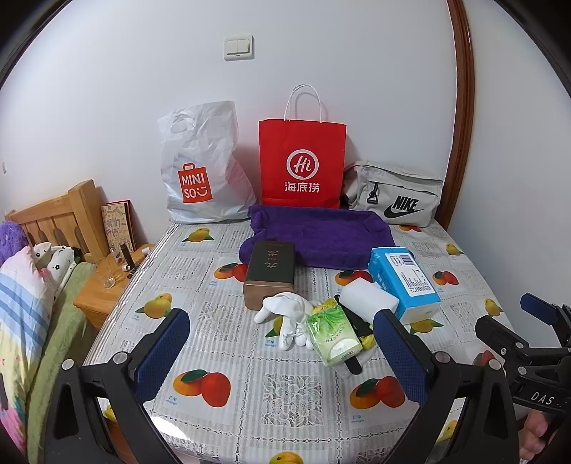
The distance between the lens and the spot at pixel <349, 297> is 12.1 inches.
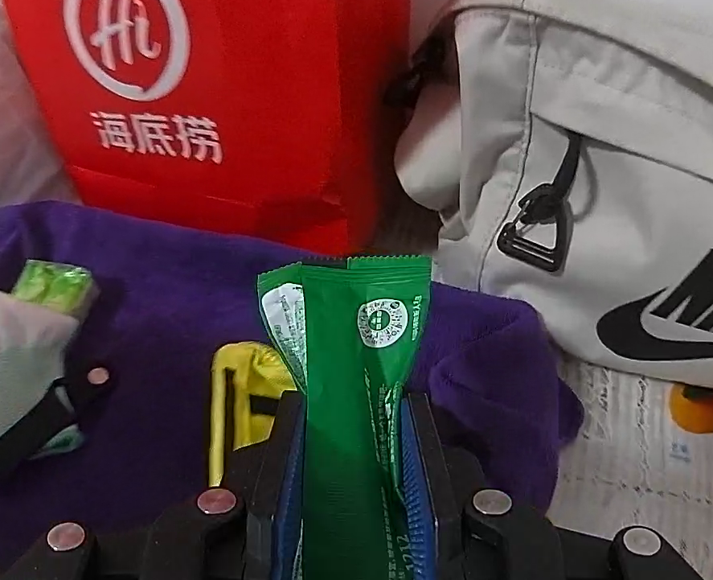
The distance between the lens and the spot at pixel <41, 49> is 9.0 inches.
